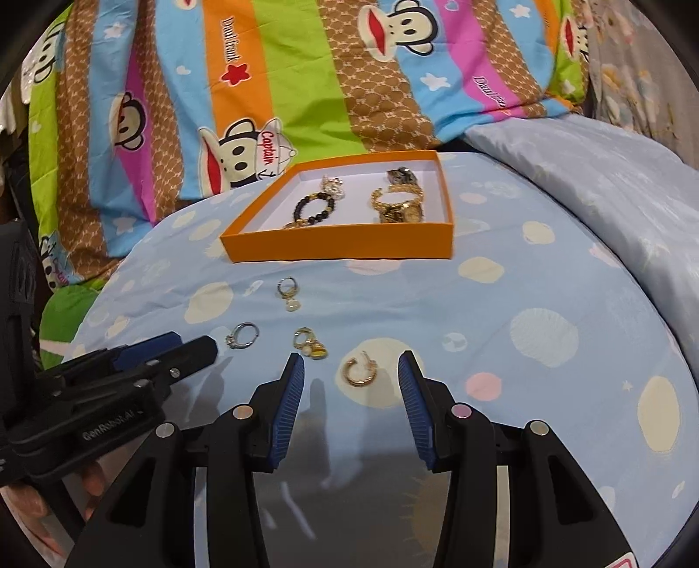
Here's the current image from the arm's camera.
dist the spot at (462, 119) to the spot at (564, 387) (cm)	49.0
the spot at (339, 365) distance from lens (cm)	15.2
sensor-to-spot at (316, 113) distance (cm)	45.1
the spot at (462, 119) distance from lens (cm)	40.1
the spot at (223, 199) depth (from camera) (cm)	41.5
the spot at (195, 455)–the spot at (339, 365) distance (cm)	10.0
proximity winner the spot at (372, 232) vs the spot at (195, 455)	spot at (195, 455)
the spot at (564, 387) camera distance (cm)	10.8
